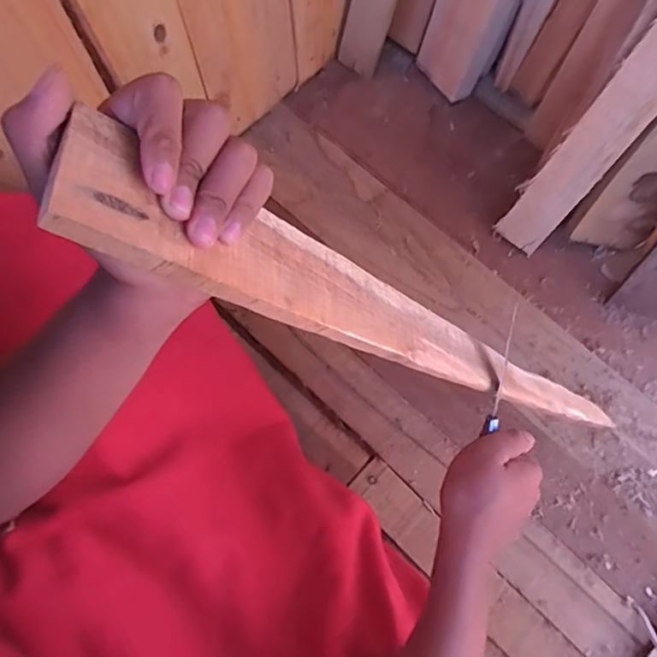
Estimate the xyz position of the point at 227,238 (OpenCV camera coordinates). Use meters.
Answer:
(-0.050, -0.045, 0.267)

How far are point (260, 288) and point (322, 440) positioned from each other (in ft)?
1.18

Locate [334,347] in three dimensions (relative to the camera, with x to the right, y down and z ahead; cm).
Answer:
(0.7, 2.3, 63.8)

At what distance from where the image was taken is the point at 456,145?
0.73 meters

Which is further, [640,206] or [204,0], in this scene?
[640,206]

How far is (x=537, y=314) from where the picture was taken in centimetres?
65.7

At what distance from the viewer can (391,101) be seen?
0.74 metres

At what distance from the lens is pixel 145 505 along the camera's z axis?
1.390ft

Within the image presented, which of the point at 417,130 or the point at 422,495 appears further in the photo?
the point at 417,130

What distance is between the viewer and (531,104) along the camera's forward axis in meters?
0.73

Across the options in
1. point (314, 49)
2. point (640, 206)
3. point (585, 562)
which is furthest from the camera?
point (314, 49)

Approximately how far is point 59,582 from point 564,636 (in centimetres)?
48.2

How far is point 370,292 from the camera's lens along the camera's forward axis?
34.9 centimetres

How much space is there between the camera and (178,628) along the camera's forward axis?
0.40 m

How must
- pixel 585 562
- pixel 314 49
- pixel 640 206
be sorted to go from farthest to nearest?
pixel 314 49
pixel 640 206
pixel 585 562

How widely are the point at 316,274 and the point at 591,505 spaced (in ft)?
1.50

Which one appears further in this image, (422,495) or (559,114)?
(559,114)

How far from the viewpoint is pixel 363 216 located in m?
0.71

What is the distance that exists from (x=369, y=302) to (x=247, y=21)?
461mm

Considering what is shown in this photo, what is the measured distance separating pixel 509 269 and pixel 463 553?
39.5cm

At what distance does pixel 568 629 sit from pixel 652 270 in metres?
0.39

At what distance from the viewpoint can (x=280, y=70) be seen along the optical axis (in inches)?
28.32

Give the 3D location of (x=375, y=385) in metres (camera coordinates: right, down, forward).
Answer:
(0.056, 0.067, 0.626)
